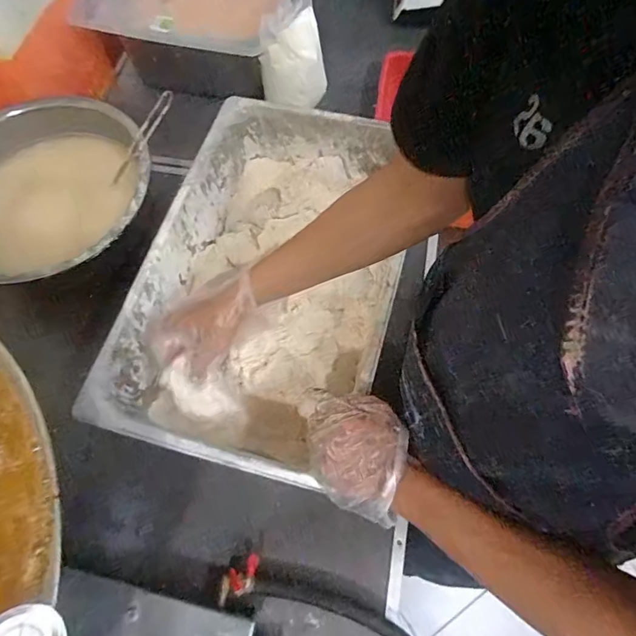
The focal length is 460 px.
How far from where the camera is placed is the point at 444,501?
0.422 meters

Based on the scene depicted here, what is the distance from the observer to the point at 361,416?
1.500 feet

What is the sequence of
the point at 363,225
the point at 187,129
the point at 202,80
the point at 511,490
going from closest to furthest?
the point at 511,490 → the point at 363,225 → the point at 202,80 → the point at 187,129

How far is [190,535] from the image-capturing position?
0.601 m

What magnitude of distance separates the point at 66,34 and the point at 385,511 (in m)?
0.935

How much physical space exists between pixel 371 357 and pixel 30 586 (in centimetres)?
38.1

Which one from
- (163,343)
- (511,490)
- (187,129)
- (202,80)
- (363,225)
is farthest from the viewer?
(187,129)

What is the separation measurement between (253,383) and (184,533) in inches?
8.37

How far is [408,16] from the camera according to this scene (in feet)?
3.126

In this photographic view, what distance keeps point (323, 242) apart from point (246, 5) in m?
0.815

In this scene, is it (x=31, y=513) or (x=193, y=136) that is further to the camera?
(x=193, y=136)

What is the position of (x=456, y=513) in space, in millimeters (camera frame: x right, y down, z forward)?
(125, 176, 411)

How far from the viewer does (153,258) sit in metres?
0.610

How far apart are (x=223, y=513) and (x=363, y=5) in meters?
0.984

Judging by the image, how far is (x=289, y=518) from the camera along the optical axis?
2.048ft

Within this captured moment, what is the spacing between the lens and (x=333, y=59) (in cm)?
95.2

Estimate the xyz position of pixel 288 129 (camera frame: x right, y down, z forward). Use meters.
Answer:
(-0.048, -0.304, 0.739)

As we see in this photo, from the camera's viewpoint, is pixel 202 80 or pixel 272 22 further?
pixel 202 80

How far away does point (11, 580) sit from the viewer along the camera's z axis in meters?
0.364

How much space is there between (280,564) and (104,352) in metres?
0.347

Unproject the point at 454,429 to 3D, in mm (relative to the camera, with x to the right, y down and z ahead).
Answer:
(119, 97, 398)

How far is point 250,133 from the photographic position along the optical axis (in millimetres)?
755

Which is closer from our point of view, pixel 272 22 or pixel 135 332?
pixel 135 332
